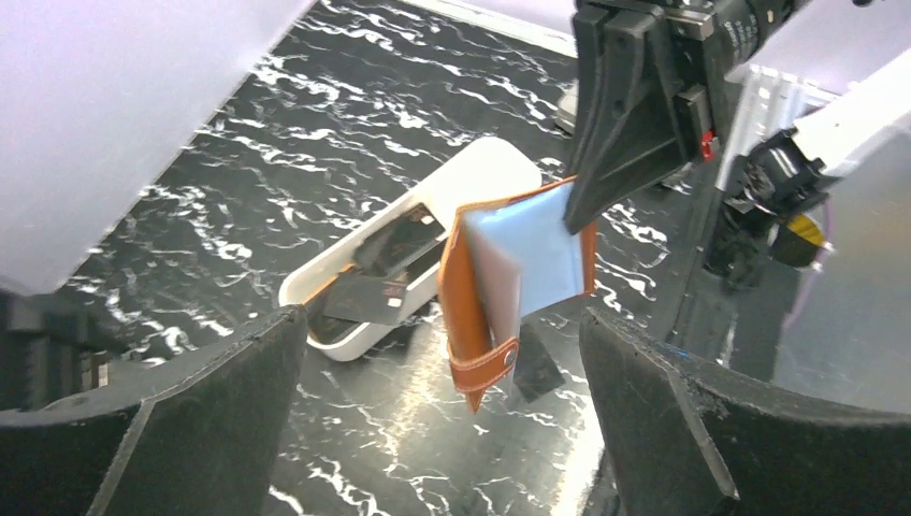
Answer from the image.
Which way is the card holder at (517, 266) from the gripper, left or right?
Right, as far as I can tell.

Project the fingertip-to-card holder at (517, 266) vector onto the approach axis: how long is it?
7.2 cm or so.

